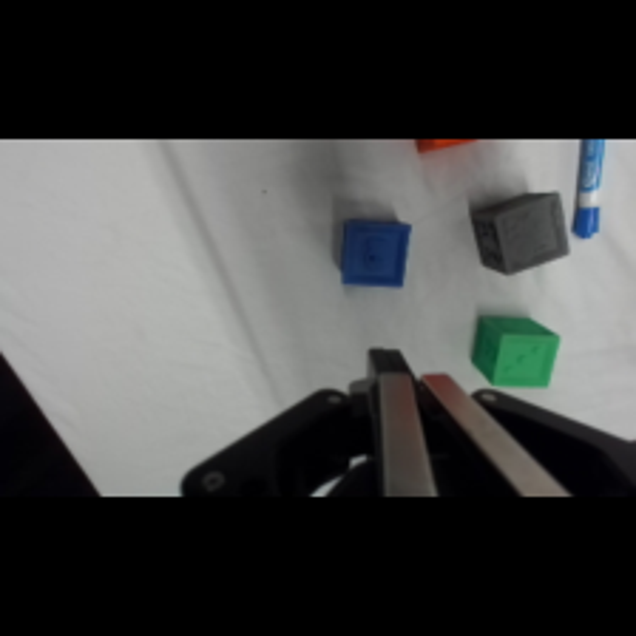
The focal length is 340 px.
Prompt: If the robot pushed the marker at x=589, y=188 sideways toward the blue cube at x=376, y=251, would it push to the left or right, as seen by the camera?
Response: left

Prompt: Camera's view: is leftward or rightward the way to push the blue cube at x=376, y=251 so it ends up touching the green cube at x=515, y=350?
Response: rightward

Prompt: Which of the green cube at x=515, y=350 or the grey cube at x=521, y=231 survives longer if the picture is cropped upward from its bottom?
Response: the grey cube

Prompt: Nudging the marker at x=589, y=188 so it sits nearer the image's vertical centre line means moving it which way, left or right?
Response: left

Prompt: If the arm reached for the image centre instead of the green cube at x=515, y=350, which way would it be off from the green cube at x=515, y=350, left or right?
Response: left

